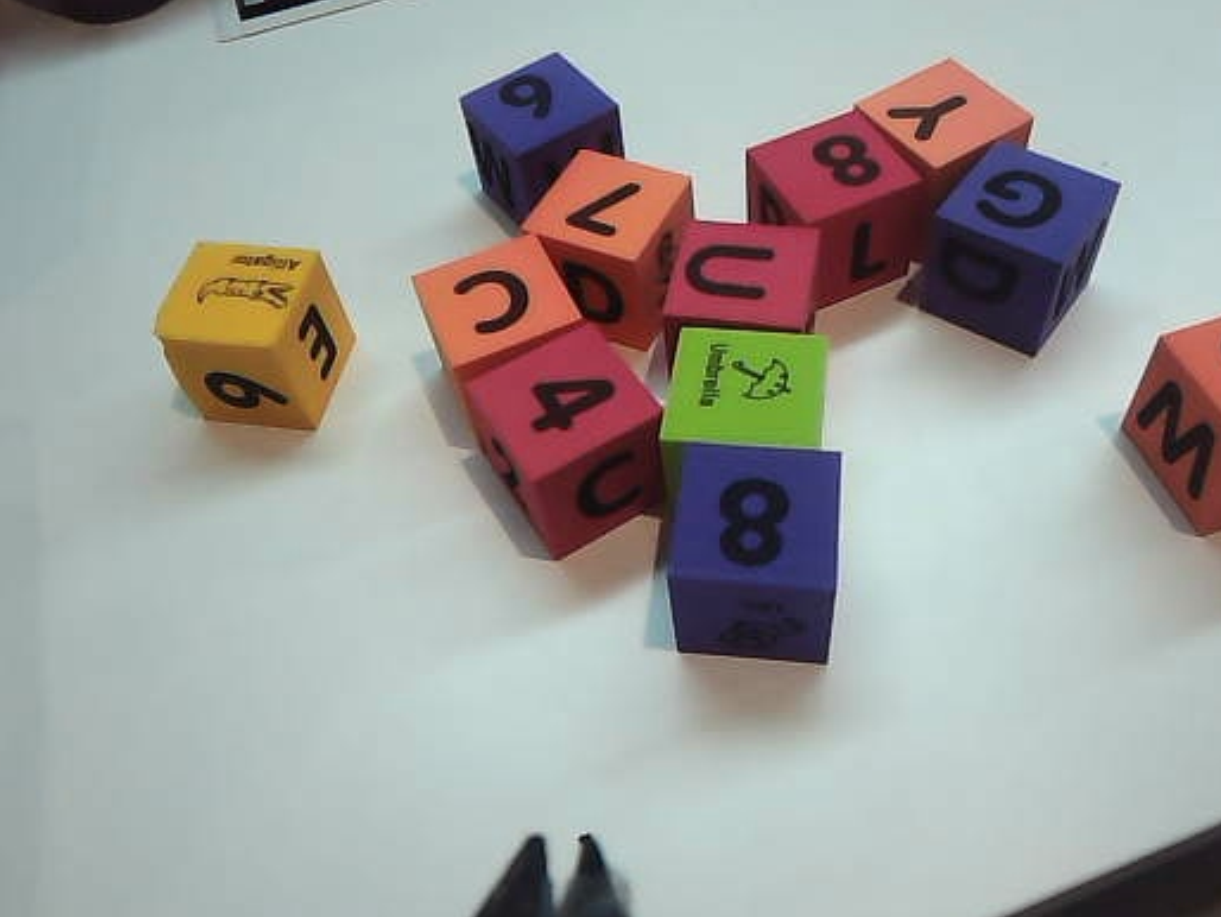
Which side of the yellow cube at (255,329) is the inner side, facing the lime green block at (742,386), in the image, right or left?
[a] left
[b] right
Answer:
[b] right
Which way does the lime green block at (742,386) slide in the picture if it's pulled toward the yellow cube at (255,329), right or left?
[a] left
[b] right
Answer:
[a] left
